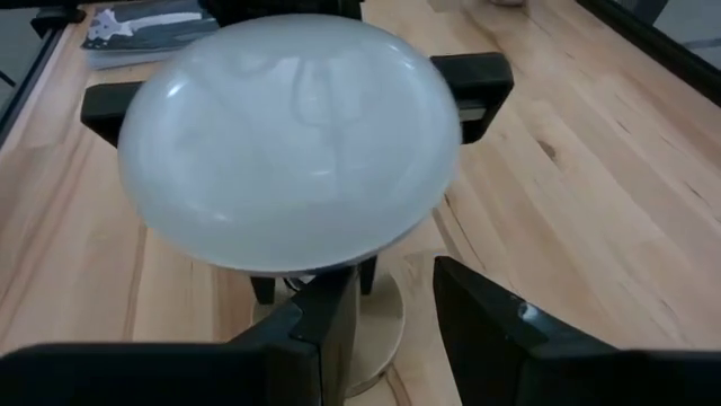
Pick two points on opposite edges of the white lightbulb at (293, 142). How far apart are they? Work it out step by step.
Physical span ≈ 9.1 cm
Endpoints: (120, 170), (457, 116)
Span in pixels = √((457 - 120)² + (170 - 116)²) = 341 px
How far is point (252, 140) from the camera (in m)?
0.090
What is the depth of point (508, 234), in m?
0.283
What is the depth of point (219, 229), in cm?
8.4
